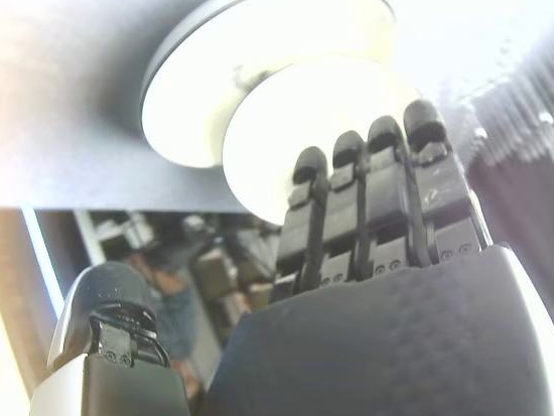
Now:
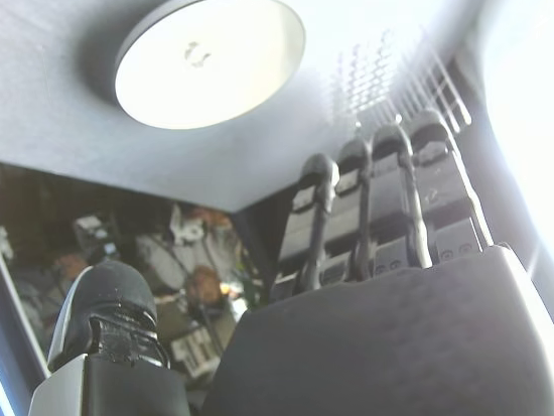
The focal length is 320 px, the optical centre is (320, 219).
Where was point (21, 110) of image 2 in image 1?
[66, 162]
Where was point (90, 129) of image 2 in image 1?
[148, 168]
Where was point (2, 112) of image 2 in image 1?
[47, 167]
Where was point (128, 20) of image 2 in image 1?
[150, 41]
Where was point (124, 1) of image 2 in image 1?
[136, 17]
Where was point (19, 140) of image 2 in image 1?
[77, 190]
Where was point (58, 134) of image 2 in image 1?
[116, 178]
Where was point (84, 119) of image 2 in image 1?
[137, 160]
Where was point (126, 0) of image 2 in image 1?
[138, 15]
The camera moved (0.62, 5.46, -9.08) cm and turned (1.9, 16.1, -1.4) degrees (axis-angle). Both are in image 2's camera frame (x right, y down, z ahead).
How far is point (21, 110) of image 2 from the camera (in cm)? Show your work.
Same point in image 1: (66, 162)
Lens distortion: too large to triangulate
Estimated depth ≈ 27.4 cm
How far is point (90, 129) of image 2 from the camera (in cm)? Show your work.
Same point in image 1: (148, 168)
Lens distortion: too large to triangulate
Estimated depth ≈ 34.7 cm
